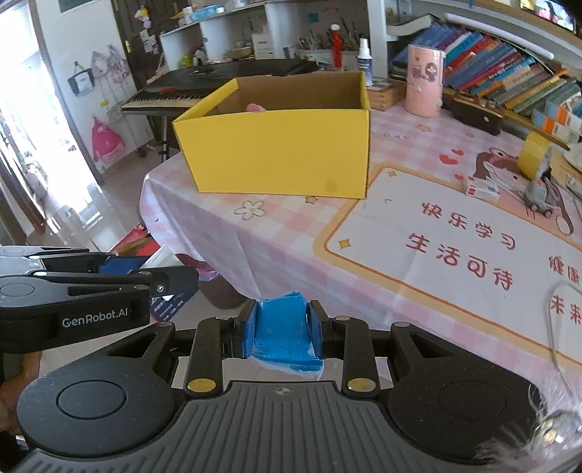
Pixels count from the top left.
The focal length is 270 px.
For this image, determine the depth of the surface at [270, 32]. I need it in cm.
~76.1 cm
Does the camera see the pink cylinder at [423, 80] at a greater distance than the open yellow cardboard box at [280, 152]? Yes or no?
yes
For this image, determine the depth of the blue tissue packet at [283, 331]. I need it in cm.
~12.3 cm
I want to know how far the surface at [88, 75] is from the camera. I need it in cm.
~158.0 cm
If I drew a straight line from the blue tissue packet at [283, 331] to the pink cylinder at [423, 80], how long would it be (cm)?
~58.1 cm
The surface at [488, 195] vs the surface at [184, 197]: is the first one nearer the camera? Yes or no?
yes
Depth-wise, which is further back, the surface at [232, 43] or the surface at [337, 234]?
the surface at [232, 43]
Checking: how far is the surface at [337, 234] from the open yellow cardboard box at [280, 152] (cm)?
~11.5 cm
